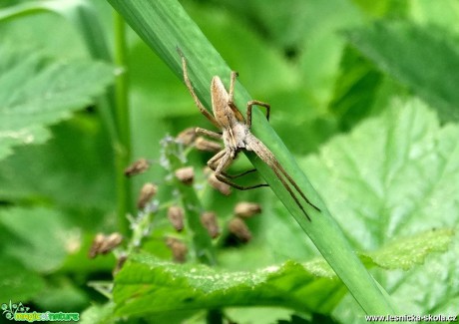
Prompt: Measure the width of the thin stem at pixel x=122, y=126 from the image. Answer in a sentence.
Response: The breadth of the thin stem at pixel x=122, y=126 is about 0.3cm.

Prompt: Identify whichever of the serrated green leaf at pixel x=254, y=286 and the thin stem at pixel x=122, y=126 lies farther from the camera. Answer in a sentence.
Response: In this photo, of the serrated green leaf at pixel x=254, y=286 and the thin stem at pixel x=122, y=126, the more distant one is the thin stem.

